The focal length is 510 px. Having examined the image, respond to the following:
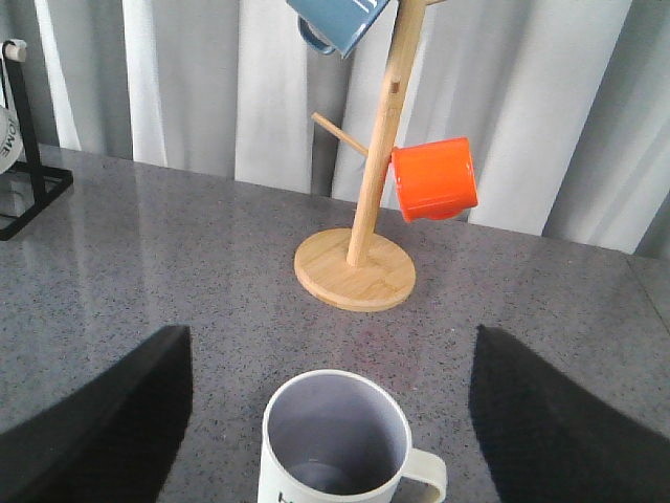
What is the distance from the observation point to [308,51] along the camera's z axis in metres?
0.575

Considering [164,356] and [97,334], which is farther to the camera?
[97,334]

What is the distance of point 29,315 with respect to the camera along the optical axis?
0.448 m

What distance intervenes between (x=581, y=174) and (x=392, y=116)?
305 millimetres

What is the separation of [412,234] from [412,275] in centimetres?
9.8

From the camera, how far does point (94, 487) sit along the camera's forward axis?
0.070 metres

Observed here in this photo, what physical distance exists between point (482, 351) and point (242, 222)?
1.706 feet

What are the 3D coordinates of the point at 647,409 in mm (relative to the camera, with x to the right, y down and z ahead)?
(279, 150, 460)

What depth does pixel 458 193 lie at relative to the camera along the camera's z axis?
0.460m

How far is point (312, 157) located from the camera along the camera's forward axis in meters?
0.668

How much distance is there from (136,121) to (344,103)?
26.5cm

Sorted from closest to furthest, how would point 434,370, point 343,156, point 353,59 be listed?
1. point 434,370
2. point 353,59
3. point 343,156

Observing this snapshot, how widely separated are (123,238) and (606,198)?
56.1cm

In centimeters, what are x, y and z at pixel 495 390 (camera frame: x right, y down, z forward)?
(3.1, 2.9, 10.0)

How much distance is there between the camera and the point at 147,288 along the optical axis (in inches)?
19.47

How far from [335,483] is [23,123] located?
1.471 ft

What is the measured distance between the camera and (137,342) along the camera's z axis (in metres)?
0.440

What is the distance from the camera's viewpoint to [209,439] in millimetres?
376

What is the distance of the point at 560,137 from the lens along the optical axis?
582mm

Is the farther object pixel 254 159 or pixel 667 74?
pixel 254 159

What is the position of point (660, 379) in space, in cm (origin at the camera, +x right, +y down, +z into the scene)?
(31.1, 13.3, 49.2)

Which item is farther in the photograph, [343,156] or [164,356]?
[343,156]

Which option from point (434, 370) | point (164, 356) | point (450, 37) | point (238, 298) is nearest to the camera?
point (164, 356)
